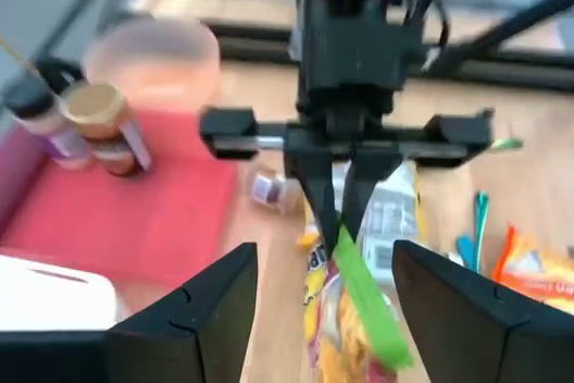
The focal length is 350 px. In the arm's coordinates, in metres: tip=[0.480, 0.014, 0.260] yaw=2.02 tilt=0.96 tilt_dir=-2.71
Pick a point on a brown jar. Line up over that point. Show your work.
Brown jar: pixel (95, 106)
Spot straight below the gripper: (295, 375)
Error right in the picture ≈ -0.202 m
Error up in the picture ≈ 0.219 m
Picture right, in the arm's axes = (cos(yaw), sin(yaw)) = (cos(2.02), sin(2.02)) = (-0.434, 0.901)
Picture up, in the arm's axes = (-sin(yaw), cos(yaw)) = (-0.901, -0.434)
Move = error right × picture right + error up × picture up = -0.202 × (-0.434, 0.901) + 0.219 × (-0.901, -0.434) = (-0.110, -0.277) m
Goal = tip + move = (0.480, 0.014) + (-0.110, -0.277) = (0.370, -0.263) m
Length of the move = √((-0.110)² + (-0.277)²) = 0.298 m
Lined up to begin with (within 0.02 m)? 0.298 ≥ 0.02, so no
